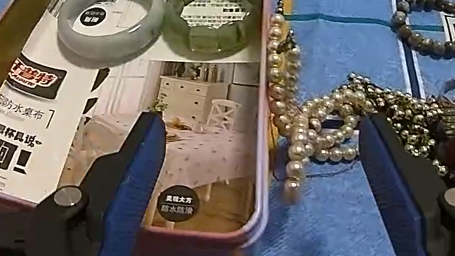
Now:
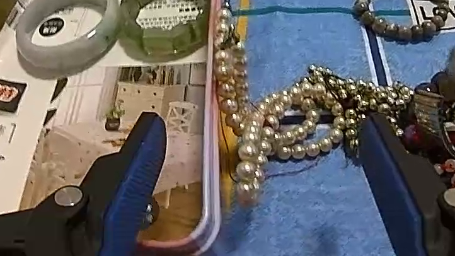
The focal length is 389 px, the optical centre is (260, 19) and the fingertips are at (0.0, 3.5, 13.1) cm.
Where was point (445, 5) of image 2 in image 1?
out of view
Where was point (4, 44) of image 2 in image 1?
[45, 30]
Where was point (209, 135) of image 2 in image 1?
[262, 133]
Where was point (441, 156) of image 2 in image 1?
out of view
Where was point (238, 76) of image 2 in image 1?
[289, 79]
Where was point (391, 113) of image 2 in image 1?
[424, 124]
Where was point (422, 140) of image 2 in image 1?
[453, 150]
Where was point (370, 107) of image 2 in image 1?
[405, 117]
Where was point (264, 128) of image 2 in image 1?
[308, 130]
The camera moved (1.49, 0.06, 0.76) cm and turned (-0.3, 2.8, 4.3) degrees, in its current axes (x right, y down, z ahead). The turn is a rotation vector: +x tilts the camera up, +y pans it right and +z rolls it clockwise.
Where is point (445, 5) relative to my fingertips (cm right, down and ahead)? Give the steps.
Same point in image 1: out of view, so can't triangulate
Estimated depth ≈ 23.6 cm
Right of the camera ≈ 12.2 cm
Down from the camera ≈ -1.0 cm
Offset = (right, down, depth) − fingertips = (12.2, -1.0, 23.6) − (0.0, 3.5, 13.1) = (12.2, -4.5, 10.5) cm
Would closing now pinch that exact spot? no
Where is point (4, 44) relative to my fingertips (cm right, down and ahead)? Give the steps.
Same point in image 1: (45, 30)
Lens distortion: too large to triangulate
Estimated depth ≈ 21.1 cm
Right of the camera ≈ -16.5 cm
Down from the camera ≈ 1.6 cm
Offset = (right, down, depth) − fingertips = (-16.5, 1.6, 21.1) − (0.0, 3.5, 13.1) = (-16.5, -1.9, 8.0) cm
Would closing now pinch that exact spot? no
